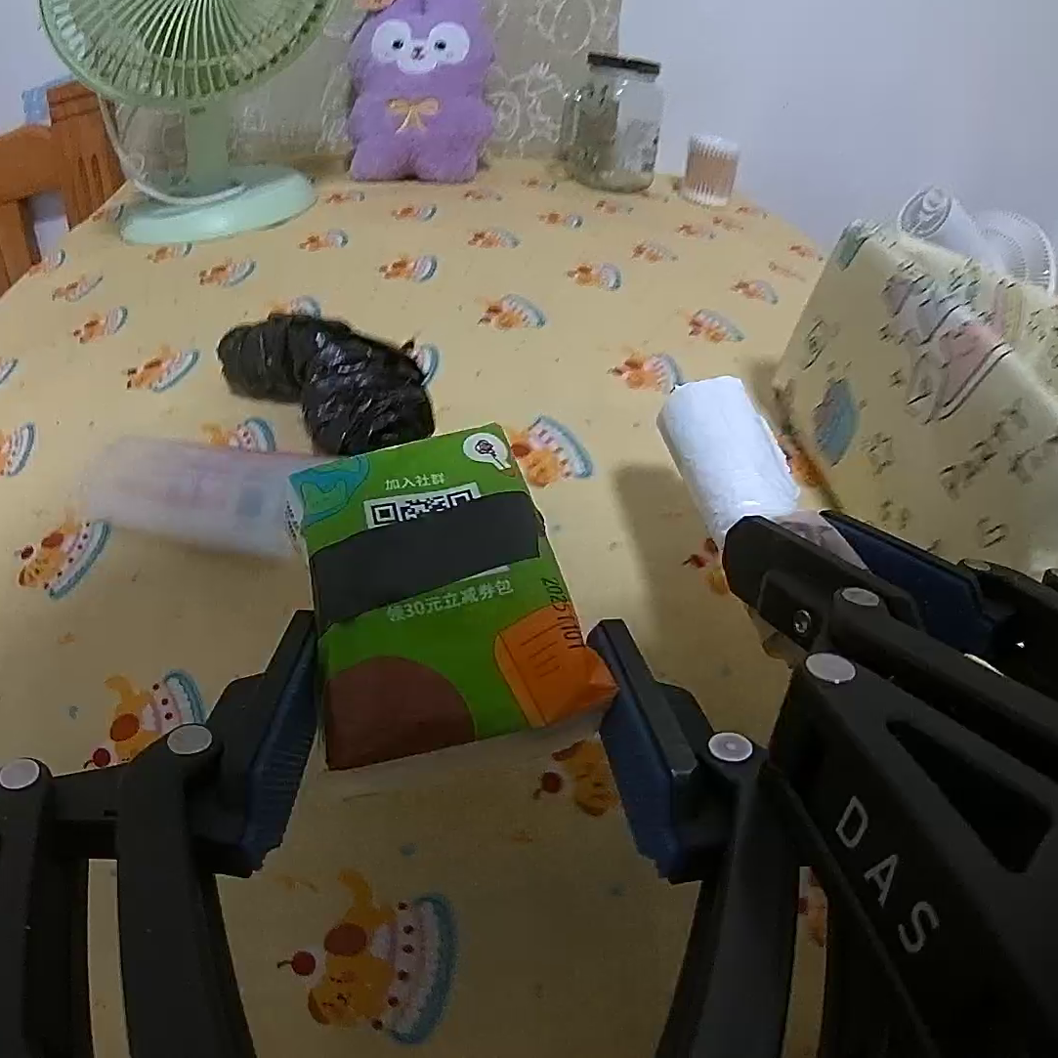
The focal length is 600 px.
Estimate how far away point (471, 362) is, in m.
0.272
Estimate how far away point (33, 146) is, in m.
0.477
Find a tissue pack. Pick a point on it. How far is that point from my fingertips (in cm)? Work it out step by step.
Where the fingertips would meet: at (453, 628), depth: about 13.1 cm
Tissue pack: at (448, 590), depth: about 10.6 cm
Ahead = object depth - fingertip depth = 10.6 - 13.1 = -2.5 cm
Right of the fingertips: about -0.1 cm
Down from the fingertips: about -1.4 cm
Total distance = sqrt(ahead^2 + right^2 + down^2) = sqrt((-2.5)^2 + (-0.1)^2 + (-1.4)^2) = 2.9 cm
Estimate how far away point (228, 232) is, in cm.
40.4
